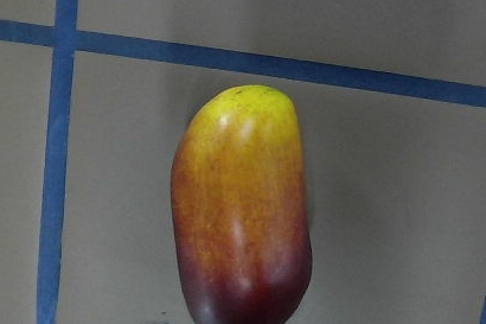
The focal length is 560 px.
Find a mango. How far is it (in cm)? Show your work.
Pixel: (237, 177)
Opposite edges: (174, 220), (305, 208)
Size in the image = √((305 - 174)² + (220 - 208)²) = 132 px
True size ≈ 6.0 cm
Depth = focal length · true size / size in the image = 560 · 6.0 / 132 = 25.5 cm
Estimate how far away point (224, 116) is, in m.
0.244
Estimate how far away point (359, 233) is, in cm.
29.9
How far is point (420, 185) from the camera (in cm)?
29.3
